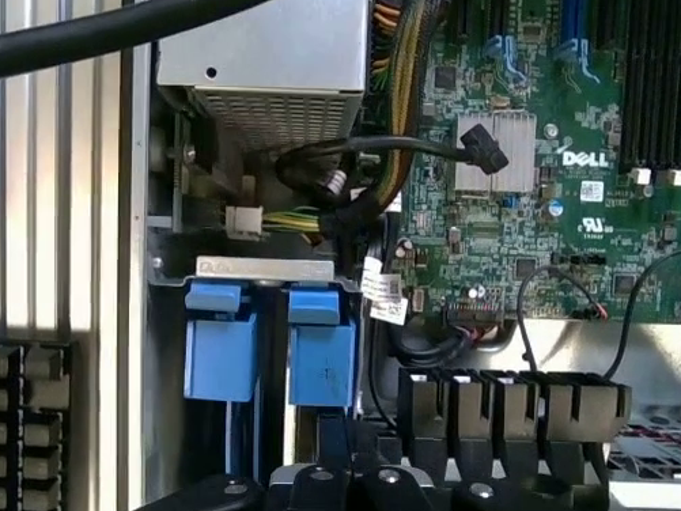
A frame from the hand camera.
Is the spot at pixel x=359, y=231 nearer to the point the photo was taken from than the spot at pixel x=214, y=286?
no

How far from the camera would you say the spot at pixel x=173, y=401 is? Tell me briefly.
8.0 in or so.

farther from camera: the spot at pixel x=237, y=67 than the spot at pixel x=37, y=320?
no

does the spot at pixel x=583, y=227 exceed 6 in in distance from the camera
yes

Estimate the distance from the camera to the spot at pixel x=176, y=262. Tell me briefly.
Roughly 7.0 in from the viewpoint.

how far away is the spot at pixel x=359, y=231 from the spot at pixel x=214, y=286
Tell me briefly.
I'd say 4.2 in.

